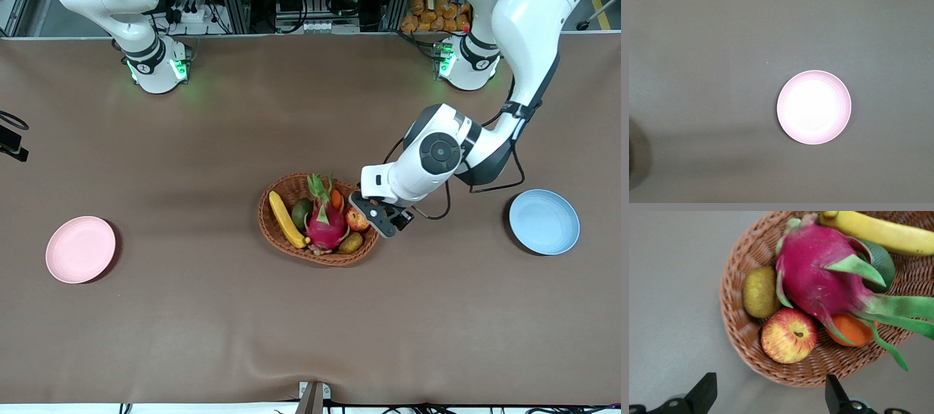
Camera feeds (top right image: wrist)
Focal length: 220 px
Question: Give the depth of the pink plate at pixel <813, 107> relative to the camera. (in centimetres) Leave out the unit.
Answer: 59.0

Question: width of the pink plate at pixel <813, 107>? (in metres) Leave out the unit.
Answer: 0.200

